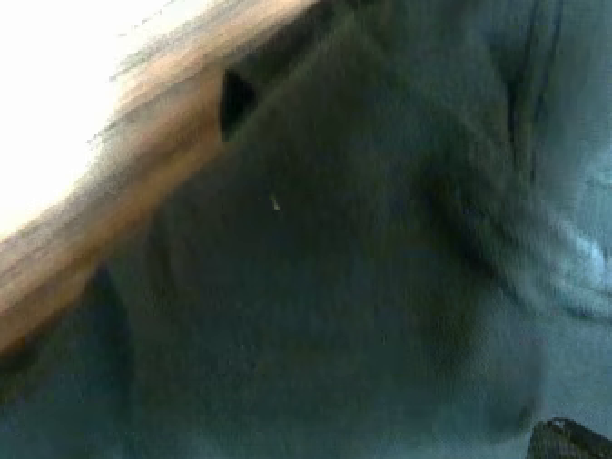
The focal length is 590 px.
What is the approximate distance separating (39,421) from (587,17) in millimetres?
108

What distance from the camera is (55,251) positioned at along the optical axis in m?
0.104

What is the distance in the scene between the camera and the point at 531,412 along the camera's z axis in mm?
108

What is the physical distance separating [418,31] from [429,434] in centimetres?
6.7

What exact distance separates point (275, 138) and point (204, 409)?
4.6 centimetres

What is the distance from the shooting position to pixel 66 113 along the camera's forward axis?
0.097 metres

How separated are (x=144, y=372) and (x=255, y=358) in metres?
0.018

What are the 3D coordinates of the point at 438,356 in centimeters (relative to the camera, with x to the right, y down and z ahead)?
(2.2, 2.2, 10.2)

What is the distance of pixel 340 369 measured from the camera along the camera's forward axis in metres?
0.100

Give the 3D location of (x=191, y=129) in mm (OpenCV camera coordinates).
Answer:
(-20, -18, 102)

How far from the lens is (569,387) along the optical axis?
0.110 metres

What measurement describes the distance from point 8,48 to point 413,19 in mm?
64

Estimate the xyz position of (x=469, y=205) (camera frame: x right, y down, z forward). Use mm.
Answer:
(26, -4, 97)

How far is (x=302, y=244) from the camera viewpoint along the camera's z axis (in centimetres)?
9.5

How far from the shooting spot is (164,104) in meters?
0.100

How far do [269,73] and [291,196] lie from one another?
0.022 metres

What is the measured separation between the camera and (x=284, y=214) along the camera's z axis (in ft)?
0.308

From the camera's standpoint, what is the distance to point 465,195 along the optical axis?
3.81 inches
